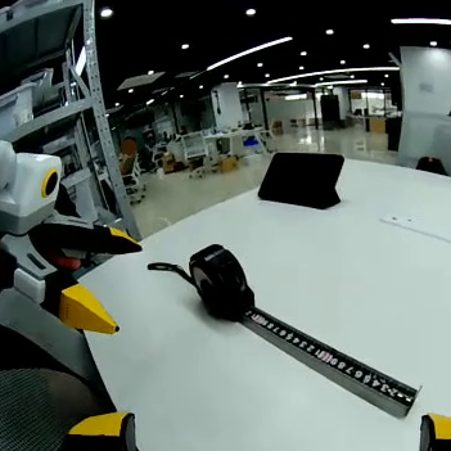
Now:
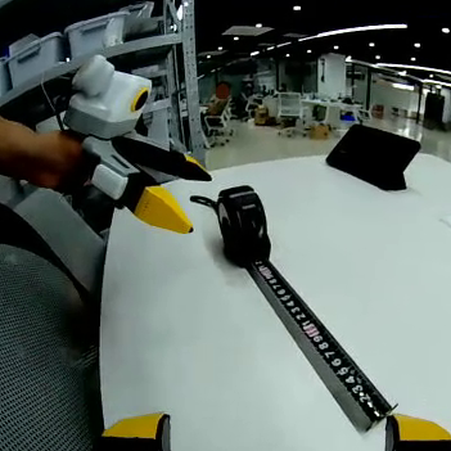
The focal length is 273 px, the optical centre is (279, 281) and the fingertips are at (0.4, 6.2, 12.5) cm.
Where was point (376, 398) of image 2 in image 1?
[401, 388]
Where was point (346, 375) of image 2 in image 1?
[371, 381]
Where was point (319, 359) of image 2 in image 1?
[344, 377]
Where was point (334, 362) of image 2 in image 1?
[357, 375]
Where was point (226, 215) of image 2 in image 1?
[206, 277]
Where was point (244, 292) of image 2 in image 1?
[249, 344]
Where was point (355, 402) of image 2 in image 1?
[387, 398]
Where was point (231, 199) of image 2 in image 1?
[208, 262]
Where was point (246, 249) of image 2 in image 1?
[233, 304]
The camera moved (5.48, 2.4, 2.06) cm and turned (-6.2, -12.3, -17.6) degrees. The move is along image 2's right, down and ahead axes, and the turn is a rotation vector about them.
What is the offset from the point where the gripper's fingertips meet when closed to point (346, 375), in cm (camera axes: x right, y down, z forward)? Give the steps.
In image 1: (371, 381)
Lens distortion: noticeable, but triangulation still works here
With the camera's turn undone = (371, 381) rotated by (6.2, 12.3, 17.6) degrees = (403, 389)
Parallax in x = 403 - 346 = 57 px
Pixels from centre = 403 - 279 = 124 px
Depth = (focal length × move right - pixels from centre × move ahead) / parallax = (273 × 5.48 - 124 × 2.06) / 57 = (1496.04 - 255.44) / 57 = 1240.6 / 57 = 21.8 cm
Right of the camera ≈ 5.7 cm
Down from the camera ≈ 8.0 cm
Offset = (right, down, depth) - fingertips = (5.7, 8.0, 21.8) - (0.4, 6.2, 12.5) = (5.3, 1.8, 9.3) cm
Would closing now pinch that exact spot? no
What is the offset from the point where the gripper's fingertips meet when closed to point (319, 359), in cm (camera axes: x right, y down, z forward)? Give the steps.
In image 1: (344, 377)
Lens distortion: small
With the camera's turn undone = (344, 377) rotated by (6.2, 12.3, 17.6) degrees = (376, 375)
Parallax in x = 376 - 319 = 57 px
Pixels from centre = 376 - 279 = 97 px
Depth = (focal length × move right - pixels from centre × move ahead) / parallax = (273 × 5.48 - 97 × 2.06) / 57 = (1496.04 - 199.82) / 57 = 1296.22 / 57 = 22.7 cm
Right of the camera ≈ 3.5 cm
Down from the camera ≈ 6.7 cm
Offset = (right, down, depth) - fingertips = (3.5, 6.7, 22.7) - (0.4, 6.2, 12.5) = (3.1, 0.5, 10.2) cm
Would closing now pinch that exact spot? no
